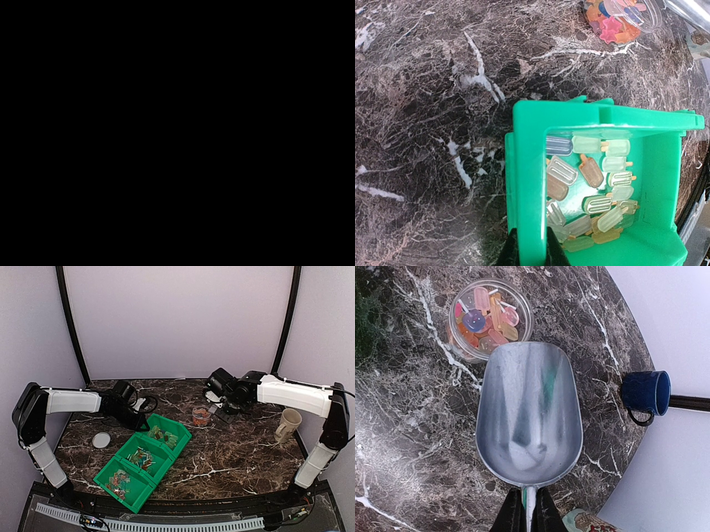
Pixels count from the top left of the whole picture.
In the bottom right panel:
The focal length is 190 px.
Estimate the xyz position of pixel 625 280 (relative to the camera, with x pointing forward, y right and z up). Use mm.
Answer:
(339, 228, 274)

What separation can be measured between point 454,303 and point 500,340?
0.06m

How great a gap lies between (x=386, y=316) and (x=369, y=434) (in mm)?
136

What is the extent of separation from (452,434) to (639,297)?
47.3 cm

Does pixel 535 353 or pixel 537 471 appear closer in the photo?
pixel 537 471

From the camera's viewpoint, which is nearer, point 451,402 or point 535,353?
point 535,353

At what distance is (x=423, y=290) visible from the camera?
17.7 cm

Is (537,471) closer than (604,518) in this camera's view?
Yes

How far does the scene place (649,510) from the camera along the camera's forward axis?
349 mm

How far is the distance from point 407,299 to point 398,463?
0.630 ft

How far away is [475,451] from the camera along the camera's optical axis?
0.23 m

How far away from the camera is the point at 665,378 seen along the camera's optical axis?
318 millimetres

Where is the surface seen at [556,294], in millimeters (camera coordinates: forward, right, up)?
(267, 45, 167)

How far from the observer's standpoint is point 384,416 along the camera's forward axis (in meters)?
0.17

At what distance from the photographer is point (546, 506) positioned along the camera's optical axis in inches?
2.83

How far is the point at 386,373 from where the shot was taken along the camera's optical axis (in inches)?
6.63

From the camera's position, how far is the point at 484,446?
9.0 cm

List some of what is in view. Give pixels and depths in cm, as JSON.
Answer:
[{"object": "blue mug", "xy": [646, 394], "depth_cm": 30.7}, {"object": "metal scoop", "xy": [530, 416], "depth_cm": 9.8}]
